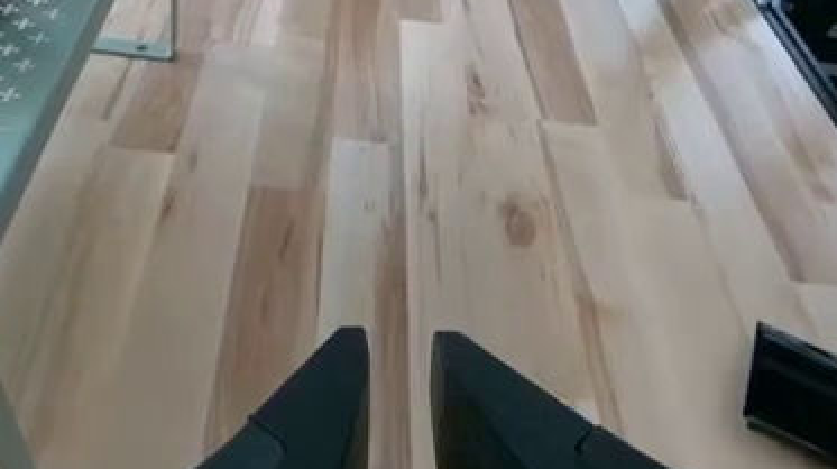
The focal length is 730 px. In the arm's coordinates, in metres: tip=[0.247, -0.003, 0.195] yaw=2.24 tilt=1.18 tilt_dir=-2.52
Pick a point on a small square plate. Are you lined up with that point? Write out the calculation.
Small square plate: at (813, 396)
Going straight down, the gripper lands: below the picture
Gap right in the picture ~ 0.234 m
Gap up in the picture ~ 0.138 m
Picture right, in the arm's axes = (cos(yaw), sin(yaw)) = (cos(2.24), sin(2.24)) = (-0.620, 0.784)
Picture up, in the arm's axes = (-sin(yaw), cos(yaw)) = (-0.784, -0.620)
Move = gap right * picture right + gap up * picture up = 0.234 * (-0.620, 0.784) + 0.138 * (-0.784, -0.620) = (-0.253, 0.098) m
New position = tip + move = (0.247, -0.003) + (-0.253, 0.098) = (-0.006, 0.095) m
Length of the move = sqrt((-0.253)**2 + 0.098**2) = 0.271 m
Lined up (within 0.02 m)? 0.271 >= 0.02, so no
